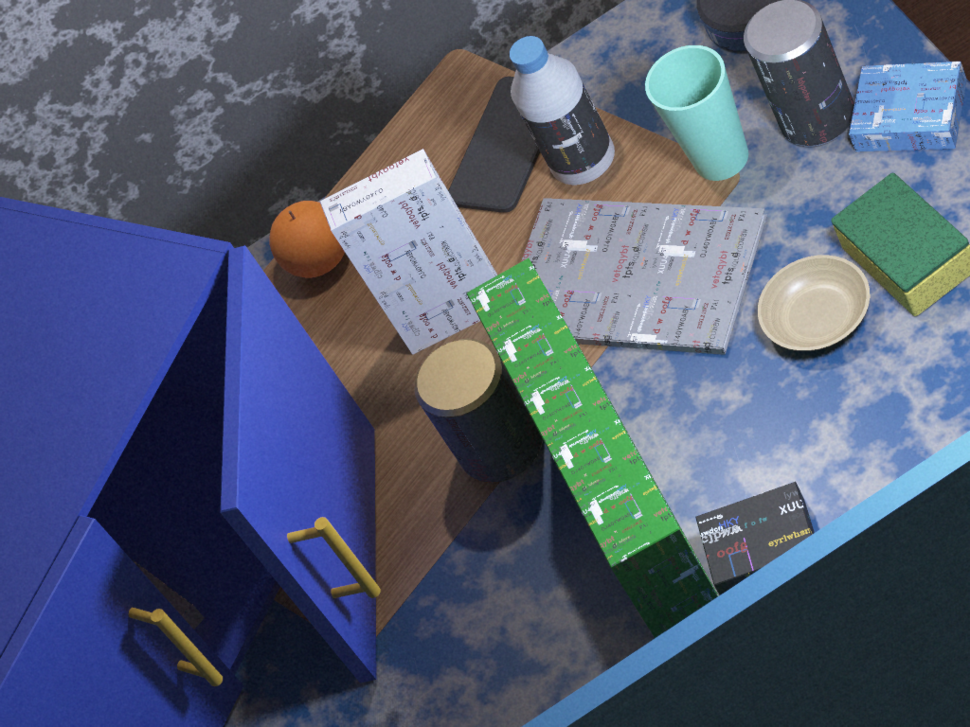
[INFO] the box near 411,249 depth: 229 cm
[INFO] camera range to the can near 477,410: 219 cm
[INFO] the sponge near 904,243 camera range: 222 cm
[INFO] the cup near 699,110 camera range: 228 cm
[INFO] the point at 896,180 distance from lens: 226 cm
[INFO] range the sponge near 904,243 to the box near 411,249: 40 cm
[INFO] the point at 421,660 camera range: 221 cm
[INFO] the point at 613,314 depth (from camera): 232 cm
